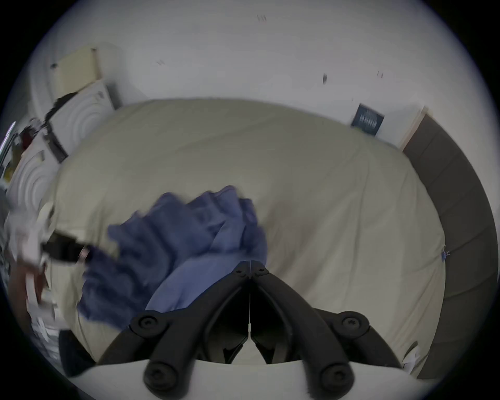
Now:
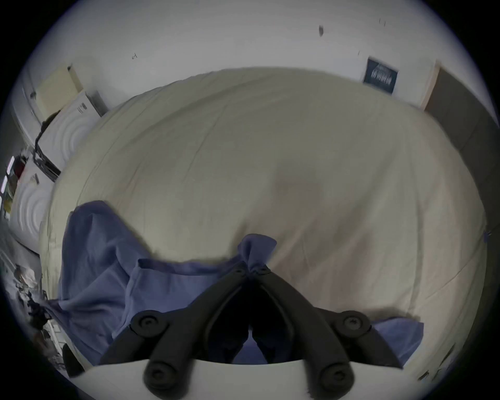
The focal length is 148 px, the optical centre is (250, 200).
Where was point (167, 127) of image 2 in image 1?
[197, 152]
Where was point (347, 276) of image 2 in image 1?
[303, 261]
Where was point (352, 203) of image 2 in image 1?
[311, 223]
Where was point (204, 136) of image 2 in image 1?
[228, 168]
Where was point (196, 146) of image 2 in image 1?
[222, 175]
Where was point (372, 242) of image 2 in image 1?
[319, 246]
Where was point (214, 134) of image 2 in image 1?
[234, 169]
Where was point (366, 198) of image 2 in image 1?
[320, 221]
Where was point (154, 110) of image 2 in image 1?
[181, 128]
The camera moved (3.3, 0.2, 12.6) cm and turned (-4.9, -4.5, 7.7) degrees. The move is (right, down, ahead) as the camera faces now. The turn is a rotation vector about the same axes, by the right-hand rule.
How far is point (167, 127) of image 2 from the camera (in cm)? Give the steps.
In image 1: (197, 152)
Lens distortion: too large to triangulate
Estimated depth ≈ 23.8 cm
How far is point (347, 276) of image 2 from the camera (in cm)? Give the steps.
In image 1: (303, 261)
Lens distortion: too large to triangulate
Estimated depth ≈ 10.4 cm
